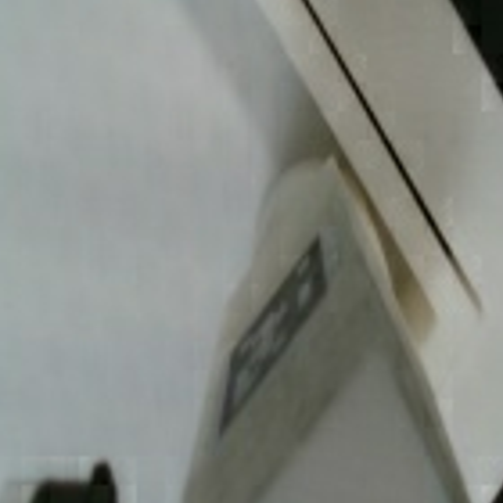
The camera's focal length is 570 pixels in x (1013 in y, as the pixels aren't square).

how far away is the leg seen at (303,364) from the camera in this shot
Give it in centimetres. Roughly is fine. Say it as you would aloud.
seven centimetres
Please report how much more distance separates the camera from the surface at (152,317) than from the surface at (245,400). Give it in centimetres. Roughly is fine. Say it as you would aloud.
seven centimetres
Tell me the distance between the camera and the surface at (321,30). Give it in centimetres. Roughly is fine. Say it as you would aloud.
twelve centimetres
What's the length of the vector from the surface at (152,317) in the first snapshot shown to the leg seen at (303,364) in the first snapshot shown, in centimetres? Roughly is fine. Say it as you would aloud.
nine centimetres
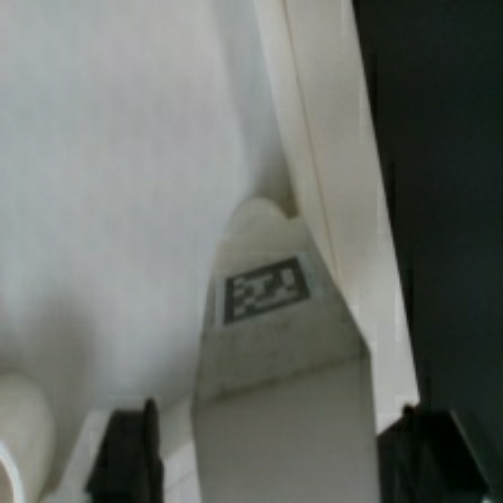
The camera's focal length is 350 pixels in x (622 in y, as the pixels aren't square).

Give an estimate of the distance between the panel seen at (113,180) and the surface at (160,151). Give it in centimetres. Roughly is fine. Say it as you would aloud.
two centimetres
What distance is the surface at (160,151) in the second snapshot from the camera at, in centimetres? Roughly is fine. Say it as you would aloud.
fourteen centimetres
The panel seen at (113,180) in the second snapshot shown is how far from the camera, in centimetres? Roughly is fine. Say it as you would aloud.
fourteen centimetres
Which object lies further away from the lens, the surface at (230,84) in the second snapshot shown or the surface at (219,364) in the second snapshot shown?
the surface at (230,84) in the second snapshot shown
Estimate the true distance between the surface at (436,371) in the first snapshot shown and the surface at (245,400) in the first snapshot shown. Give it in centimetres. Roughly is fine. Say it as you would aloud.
six centimetres
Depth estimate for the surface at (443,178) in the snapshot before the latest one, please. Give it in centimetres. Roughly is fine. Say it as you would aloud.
twelve centimetres
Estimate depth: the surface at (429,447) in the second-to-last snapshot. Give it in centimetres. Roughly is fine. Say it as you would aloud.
six centimetres
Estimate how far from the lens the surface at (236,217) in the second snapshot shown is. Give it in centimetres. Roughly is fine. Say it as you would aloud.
fourteen centimetres
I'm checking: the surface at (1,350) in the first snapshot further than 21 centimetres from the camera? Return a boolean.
false
